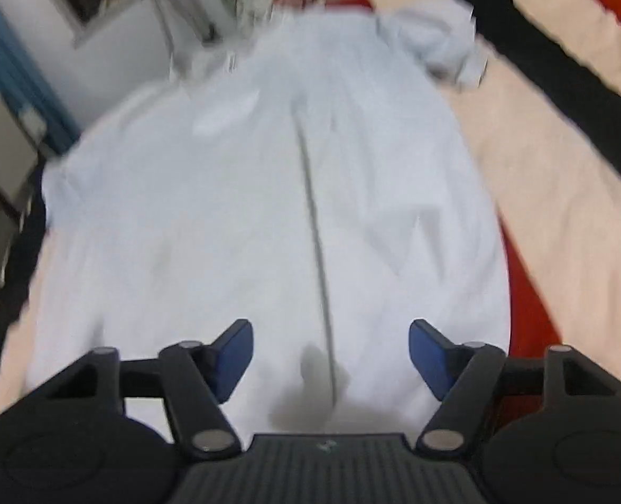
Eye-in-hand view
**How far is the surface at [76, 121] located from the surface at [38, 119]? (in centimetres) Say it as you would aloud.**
Twenty-four centimetres

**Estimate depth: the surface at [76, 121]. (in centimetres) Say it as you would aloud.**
One hundred seventy-four centimetres

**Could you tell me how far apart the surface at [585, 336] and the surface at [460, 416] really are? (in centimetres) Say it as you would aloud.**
Sixteen centimetres

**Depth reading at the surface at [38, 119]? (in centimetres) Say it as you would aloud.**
One hundred fifty-three centimetres

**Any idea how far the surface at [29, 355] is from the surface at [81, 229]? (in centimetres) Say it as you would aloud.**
Eighteen centimetres

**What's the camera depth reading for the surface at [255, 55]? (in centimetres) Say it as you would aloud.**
Fifty-two centimetres

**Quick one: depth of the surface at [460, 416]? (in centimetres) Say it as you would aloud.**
Six centimetres

